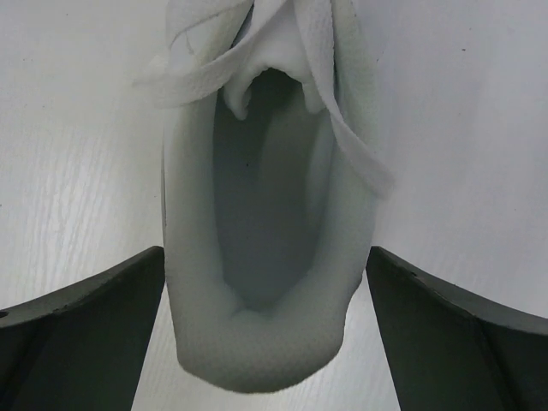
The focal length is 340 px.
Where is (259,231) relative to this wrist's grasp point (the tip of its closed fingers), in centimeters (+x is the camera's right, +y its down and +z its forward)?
(-0.5, -0.7, 4.7)

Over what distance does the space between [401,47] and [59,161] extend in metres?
0.21

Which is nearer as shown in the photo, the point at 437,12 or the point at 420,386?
the point at 420,386

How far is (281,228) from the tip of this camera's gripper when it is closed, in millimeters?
48

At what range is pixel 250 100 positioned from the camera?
0.19 m

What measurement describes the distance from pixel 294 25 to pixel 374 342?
0.17 m

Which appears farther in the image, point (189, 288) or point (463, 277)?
point (463, 277)

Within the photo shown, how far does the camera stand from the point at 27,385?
65 millimetres

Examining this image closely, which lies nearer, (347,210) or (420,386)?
(420,386)

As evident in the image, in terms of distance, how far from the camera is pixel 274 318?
110 mm

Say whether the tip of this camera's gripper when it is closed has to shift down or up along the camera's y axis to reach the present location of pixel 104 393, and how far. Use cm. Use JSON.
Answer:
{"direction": "down", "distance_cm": 3.2}

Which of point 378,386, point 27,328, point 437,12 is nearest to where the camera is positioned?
point 27,328

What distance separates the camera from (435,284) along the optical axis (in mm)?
98

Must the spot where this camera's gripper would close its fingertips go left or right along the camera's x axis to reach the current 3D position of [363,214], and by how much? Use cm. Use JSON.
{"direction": "right", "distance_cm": 3.6}

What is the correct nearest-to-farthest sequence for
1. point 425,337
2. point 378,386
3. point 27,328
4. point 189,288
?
point 27,328, point 425,337, point 189,288, point 378,386

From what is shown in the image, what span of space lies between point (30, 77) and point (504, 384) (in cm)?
25.2

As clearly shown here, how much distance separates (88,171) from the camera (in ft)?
0.65

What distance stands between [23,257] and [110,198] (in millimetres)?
68

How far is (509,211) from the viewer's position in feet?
0.62

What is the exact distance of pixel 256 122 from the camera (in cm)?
18.9

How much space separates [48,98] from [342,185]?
0.596 ft

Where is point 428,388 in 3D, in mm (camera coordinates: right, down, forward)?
(43, 50, 91)

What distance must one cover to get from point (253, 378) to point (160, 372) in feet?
0.45

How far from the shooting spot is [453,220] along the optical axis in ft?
0.63

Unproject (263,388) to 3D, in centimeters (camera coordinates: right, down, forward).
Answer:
(-0.3, 5.5, 10.1)

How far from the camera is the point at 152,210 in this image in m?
0.20

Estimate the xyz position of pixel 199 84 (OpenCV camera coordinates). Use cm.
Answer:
(-2.4, -4.0, 10.9)
